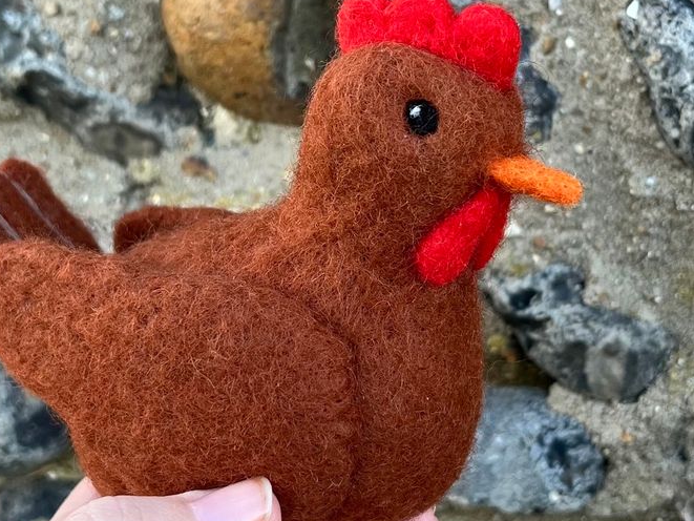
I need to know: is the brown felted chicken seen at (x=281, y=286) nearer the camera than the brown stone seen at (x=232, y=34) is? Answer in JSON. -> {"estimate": true}
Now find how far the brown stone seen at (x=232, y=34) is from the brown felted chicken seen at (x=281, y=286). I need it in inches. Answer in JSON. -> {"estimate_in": 4}
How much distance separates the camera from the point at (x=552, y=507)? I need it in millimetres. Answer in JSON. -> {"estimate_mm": 402}
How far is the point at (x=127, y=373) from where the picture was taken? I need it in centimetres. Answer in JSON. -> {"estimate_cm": 30}
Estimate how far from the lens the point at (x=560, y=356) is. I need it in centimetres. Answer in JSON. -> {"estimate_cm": 40}
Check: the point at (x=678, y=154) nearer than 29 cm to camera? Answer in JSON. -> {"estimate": false}
